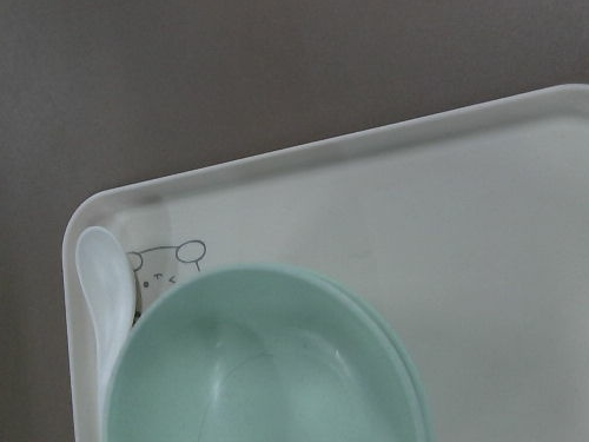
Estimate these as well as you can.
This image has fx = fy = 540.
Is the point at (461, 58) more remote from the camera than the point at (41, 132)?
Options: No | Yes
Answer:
No
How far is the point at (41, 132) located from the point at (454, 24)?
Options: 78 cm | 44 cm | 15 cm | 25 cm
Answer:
25 cm
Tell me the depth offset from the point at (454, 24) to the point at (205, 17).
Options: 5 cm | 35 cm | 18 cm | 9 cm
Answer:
5 cm
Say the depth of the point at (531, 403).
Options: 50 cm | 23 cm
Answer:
23 cm
